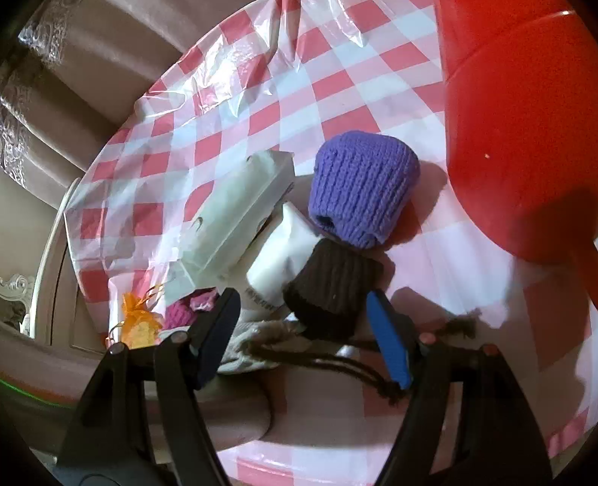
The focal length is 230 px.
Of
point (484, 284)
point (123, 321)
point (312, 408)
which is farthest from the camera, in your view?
point (123, 321)

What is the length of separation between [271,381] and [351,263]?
10.8 centimetres

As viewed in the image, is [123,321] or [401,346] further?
[123,321]

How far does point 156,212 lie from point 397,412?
405mm

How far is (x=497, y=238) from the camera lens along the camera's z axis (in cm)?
9.9

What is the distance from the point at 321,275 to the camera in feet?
0.437

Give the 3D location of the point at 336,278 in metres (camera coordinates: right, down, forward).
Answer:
(0.021, 0.020, 0.131)

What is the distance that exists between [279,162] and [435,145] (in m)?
0.127

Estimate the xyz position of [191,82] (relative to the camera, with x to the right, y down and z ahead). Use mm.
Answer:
(-216, -314, 343)

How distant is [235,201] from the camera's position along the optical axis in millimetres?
155

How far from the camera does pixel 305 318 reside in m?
0.131

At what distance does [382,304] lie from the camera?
100mm

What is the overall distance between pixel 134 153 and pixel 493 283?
21.30 inches

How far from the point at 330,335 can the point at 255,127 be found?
307 millimetres

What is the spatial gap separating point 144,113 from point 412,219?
566 millimetres

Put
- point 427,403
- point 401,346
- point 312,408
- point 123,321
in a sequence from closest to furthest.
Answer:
point 427,403 → point 401,346 → point 312,408 → point 123,321

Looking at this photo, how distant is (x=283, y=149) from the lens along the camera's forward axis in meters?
0.256

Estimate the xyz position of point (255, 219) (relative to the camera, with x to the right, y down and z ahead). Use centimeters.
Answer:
(-3.1, -1.7, 16.1)

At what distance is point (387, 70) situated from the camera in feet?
0.728

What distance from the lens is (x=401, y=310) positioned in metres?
0.127

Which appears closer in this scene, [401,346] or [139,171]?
[401,346]

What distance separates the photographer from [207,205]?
157mm

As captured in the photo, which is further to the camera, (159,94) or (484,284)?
(159,94)
